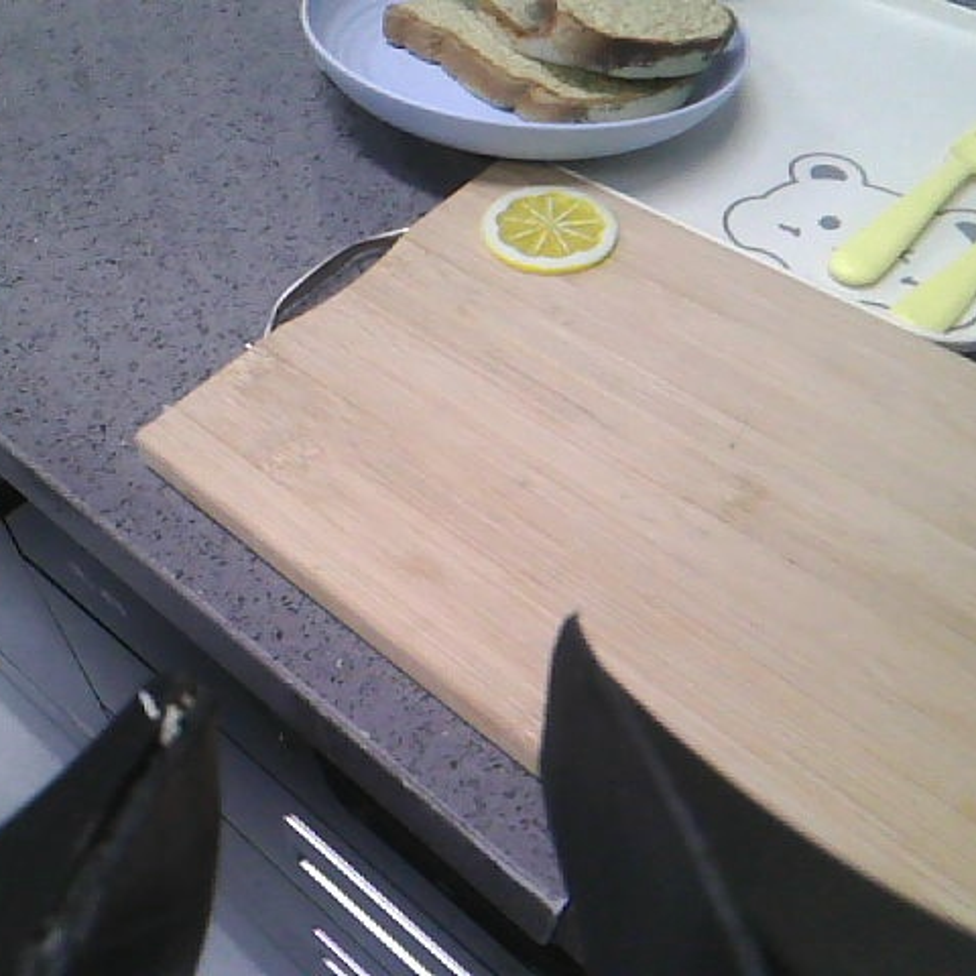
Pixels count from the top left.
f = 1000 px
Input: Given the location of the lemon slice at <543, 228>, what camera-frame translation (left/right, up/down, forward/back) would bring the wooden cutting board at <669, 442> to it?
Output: Left by 3.2 centimetres; up by 9.5 centimetres; forward by 7.2 centimetres.
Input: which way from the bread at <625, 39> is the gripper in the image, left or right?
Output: Left.
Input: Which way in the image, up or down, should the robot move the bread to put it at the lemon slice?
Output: Down.
